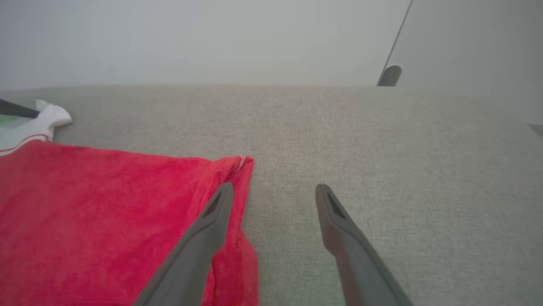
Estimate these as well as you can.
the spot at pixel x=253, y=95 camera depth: 30.5 cm
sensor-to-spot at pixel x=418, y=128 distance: 25.8 cm
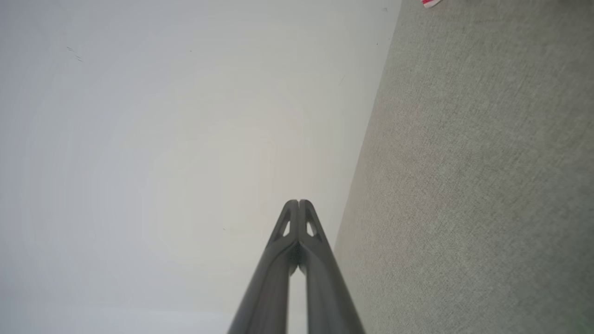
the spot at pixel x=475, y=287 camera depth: 14.7 cm
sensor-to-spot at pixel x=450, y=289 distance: 16.8 cm
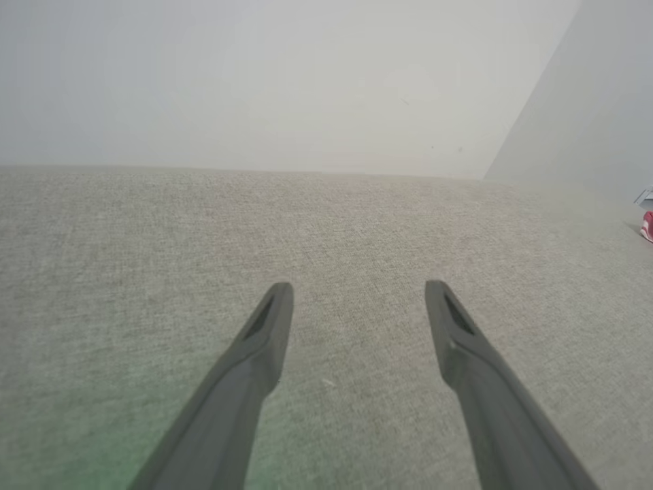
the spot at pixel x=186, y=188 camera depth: 18.2 cm
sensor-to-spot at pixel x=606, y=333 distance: 15.4 cm
